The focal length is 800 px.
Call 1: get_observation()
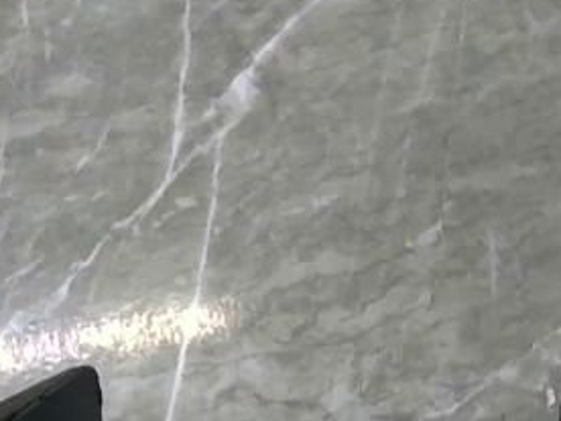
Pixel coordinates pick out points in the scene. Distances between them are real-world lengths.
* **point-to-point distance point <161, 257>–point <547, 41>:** 19.0 cm
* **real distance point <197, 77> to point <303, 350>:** 12.8 cm
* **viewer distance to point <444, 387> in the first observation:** 32.4 cm
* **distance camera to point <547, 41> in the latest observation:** 34.3 cm
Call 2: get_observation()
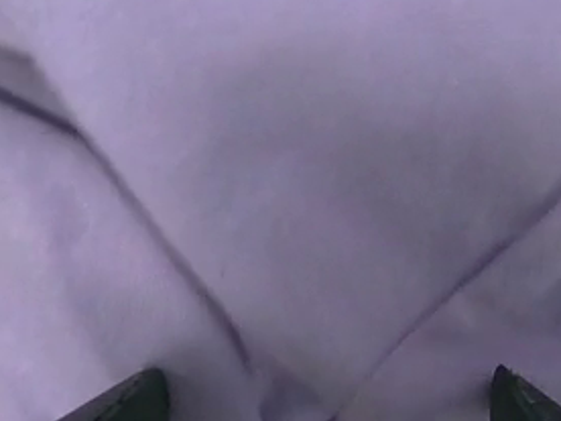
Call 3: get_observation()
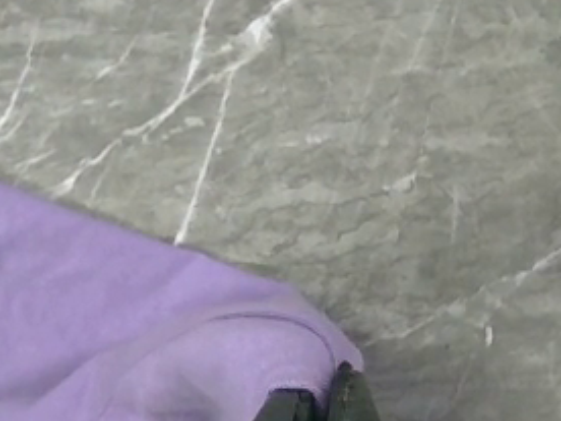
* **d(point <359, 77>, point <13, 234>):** 18.1 cm
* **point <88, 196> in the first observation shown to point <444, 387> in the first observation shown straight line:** 17.4 cm
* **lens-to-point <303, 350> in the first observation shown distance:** 33.5 cm
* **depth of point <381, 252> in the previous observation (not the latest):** 14.2 cm
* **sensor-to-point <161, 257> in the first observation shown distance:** 35.1 cm
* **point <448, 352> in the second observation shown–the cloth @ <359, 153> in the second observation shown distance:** 4.0 cm
